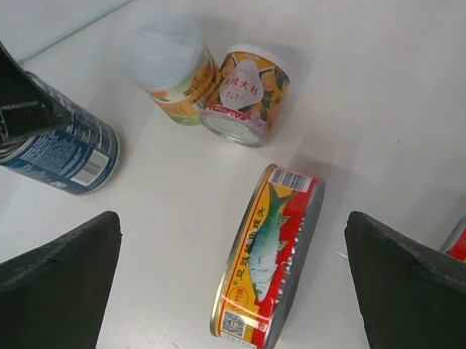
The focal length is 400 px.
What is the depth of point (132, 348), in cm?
36.0
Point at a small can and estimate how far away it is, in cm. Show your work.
Pixel: (257, 289)
Opposite edges: (239, 343), (296, 172)
Size in the image = sqrt((296 - 239)^2 + (343 - 172)^2) = 180 px
True size: about 13.4 cm
Distance = focal length * true size / size in the image = 400 * 13.4 / 180 = 29.8 cm
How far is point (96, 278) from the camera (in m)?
0.123
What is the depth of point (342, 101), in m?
0.377
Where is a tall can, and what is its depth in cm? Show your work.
Pixel: (169, 61)
Opposite edges: (150, 95), (204, 43)
Size in the image = sqrt((204 - 150)^2 + (95 - 43)^2) = 75 px
True size: about 6.5 cm
Distance = focal length * true size / size in the image = 400 * 6.5 / 75 = 34.7 cm
